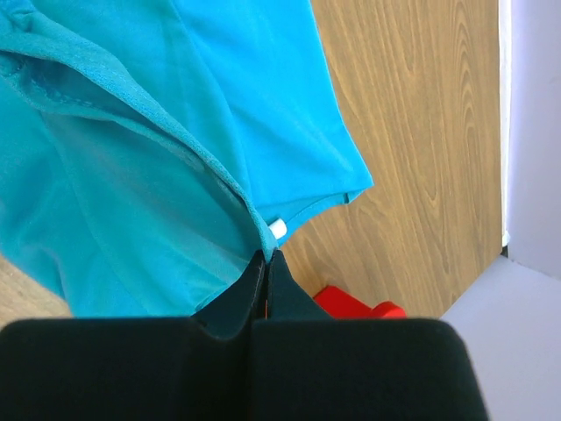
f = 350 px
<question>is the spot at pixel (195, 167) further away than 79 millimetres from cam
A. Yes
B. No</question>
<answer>A</answer>
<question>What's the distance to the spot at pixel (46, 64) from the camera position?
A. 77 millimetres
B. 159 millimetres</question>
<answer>B</answer>
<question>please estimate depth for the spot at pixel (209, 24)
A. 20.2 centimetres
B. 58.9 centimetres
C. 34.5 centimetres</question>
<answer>A</answer>
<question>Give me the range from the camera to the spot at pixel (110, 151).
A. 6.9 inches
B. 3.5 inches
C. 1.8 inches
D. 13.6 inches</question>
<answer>A</answer>
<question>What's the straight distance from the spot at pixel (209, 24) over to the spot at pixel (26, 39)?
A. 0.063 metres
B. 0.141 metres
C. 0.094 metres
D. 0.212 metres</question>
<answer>C</answer>
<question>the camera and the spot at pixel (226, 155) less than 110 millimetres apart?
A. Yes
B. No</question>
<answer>B</answer>
